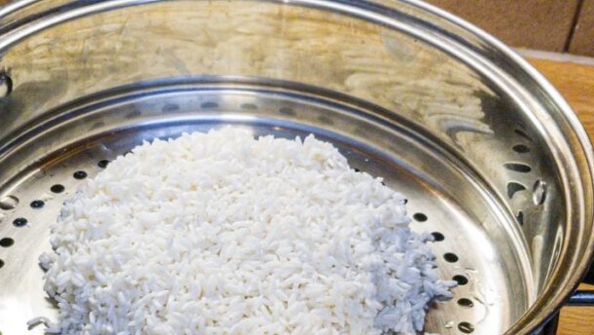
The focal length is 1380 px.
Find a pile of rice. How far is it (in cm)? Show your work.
Pixel: (239, 274)
Endpoints: (42, 258), (451, 285)
Apparent size = sqrt((451 - 42)**2 + (285 - 258)**2) = 410 px
Actual size ~ 16.3 cm
Depth = focal length * actual size / apparent size = 1380 * 16.3 / 410 = 54.9 cm
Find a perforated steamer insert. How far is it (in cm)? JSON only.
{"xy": [145, 116], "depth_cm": 67.7}
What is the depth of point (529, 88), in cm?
57.6
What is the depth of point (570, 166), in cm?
53.9
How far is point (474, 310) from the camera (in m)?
0.59
